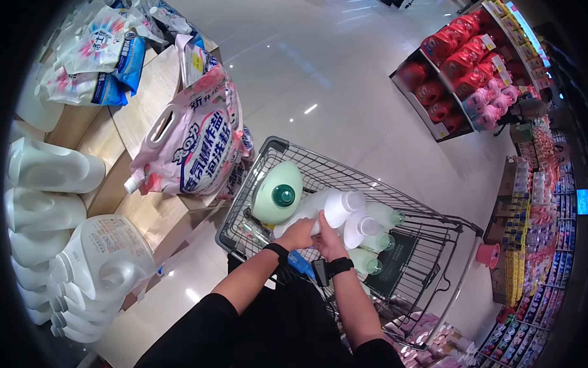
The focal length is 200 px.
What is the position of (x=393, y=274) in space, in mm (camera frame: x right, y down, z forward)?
(394, 359, 653)

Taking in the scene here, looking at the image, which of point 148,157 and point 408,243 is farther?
point 408,243

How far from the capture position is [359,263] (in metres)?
0.639

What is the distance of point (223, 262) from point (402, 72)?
2.226 m

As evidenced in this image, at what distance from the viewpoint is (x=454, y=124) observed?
4.502 feet

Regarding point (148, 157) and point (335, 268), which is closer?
point (148, 157)

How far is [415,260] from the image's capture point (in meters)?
0.614

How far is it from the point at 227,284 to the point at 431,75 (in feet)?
6.536

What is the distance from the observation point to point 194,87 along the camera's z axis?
1.096 ft

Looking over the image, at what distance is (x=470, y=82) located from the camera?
980 mm

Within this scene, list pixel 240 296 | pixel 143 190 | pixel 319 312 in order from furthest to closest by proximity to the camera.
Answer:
pixel 319 312, pixel 143 190, pixel 240 296

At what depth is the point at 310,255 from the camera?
0.867 m

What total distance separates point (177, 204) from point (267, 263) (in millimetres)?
308

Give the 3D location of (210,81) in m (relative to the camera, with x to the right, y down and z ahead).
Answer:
(-0.181, -0.220, 0.355)

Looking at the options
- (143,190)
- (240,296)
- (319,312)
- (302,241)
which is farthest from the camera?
(319,312)

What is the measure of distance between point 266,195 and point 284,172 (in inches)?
3.34

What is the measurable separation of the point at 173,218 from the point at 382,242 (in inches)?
26.88

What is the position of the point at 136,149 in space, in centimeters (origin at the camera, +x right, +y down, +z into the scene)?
(-36.0, -8.3, 33.7)

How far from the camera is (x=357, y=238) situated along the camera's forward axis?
1.965 feet

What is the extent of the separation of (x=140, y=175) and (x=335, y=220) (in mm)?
521

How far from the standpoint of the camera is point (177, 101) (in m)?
0.326

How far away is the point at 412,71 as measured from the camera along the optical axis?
4.334 ft

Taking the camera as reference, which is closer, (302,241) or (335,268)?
(335,268)
